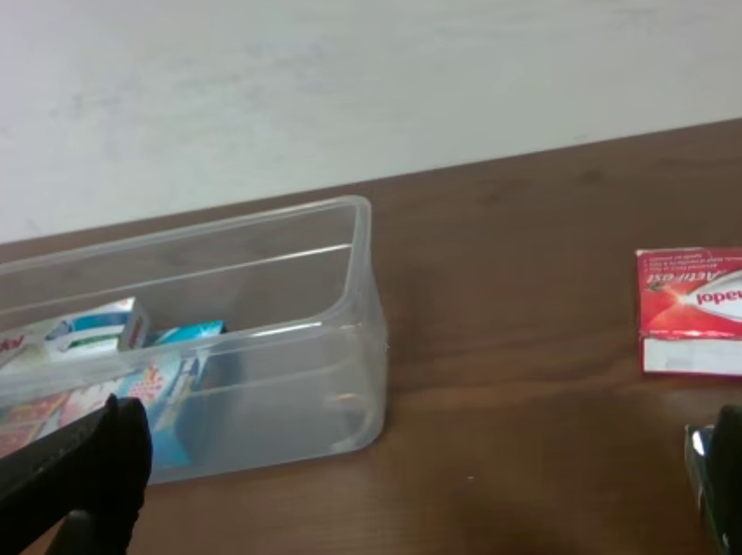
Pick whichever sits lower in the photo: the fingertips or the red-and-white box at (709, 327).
The fingertips are lower in the photo.
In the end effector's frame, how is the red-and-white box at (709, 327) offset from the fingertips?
Move the gripper 14.6 cm right, 9.2 cm down and 17.8 cm forward.
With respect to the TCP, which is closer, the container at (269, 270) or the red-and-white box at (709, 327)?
The red-and-white box, it's closer.
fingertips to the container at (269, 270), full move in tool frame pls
In the end effector's own frame, reaching the container at (269, 270) takes a move of 10.7 cm left, 10.2 cm down and 26.0 cm forward.
